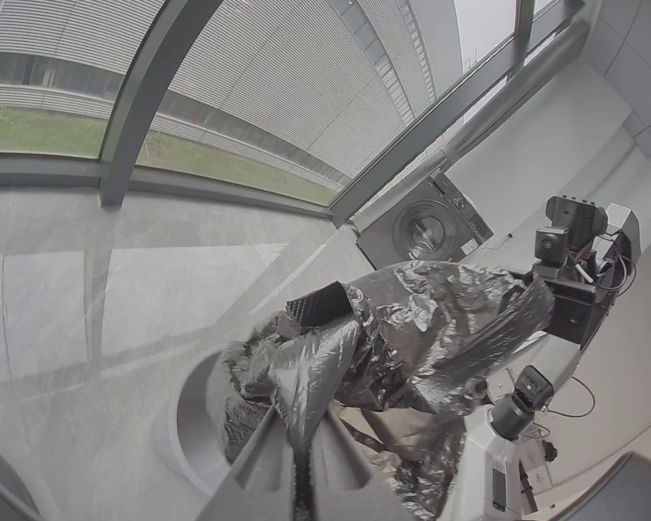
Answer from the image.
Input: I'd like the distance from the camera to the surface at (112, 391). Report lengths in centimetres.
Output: 29.2 centimeters
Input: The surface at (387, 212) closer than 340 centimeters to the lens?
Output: yes
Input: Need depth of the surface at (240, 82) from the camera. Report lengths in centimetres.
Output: 61.8 centimeters
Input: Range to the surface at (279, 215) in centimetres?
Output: 121.5 centimeters
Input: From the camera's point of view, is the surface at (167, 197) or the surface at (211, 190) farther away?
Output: the surface at (211, 190)
